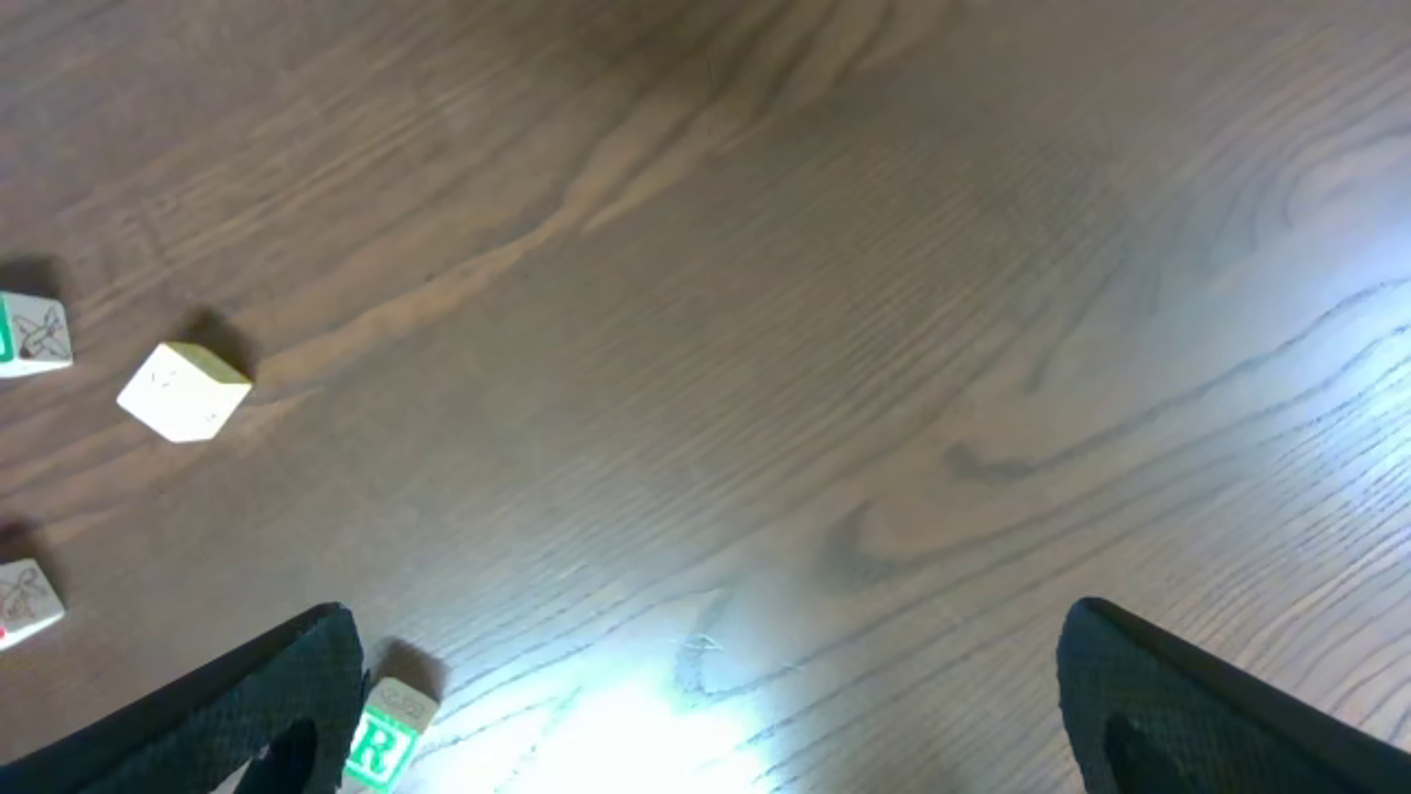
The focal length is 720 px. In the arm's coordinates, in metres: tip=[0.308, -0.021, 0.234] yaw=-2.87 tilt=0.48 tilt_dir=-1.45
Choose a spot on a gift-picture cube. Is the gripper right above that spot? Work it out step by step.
Gift-picture cube: at (400, 713)
Going straight down, the gripper lands at: (660, 489)
Gap right in the picture ≈ -0.113 m
Gap up in the picture ≈ -0.095 m
Picture right, in the arm's axes = (cos(yaw), sin(yaw)) = (cos(-2.87), sin(-2.87)) = (-0.963, -0.268)
Picture up, in the arm's axes = (-sin(yaw), cos(yaw)) = (0.268, -0.963)
Move = gap right × picture right + gap up × picture up = -0.113 × (-0.963, -0.268) + (-0.095) × (0.268, -0.963) = (0.083, 0.122) m
Goal = tip + move = (0.308, -0.021) + (0.083, 0.122) = (0.391, 0.101) m
Length of the move = √(0.083² + 0.122²) = 0.148 m
Lined up (within 0.02 m)? 0.148 ≥ 0.02, so no
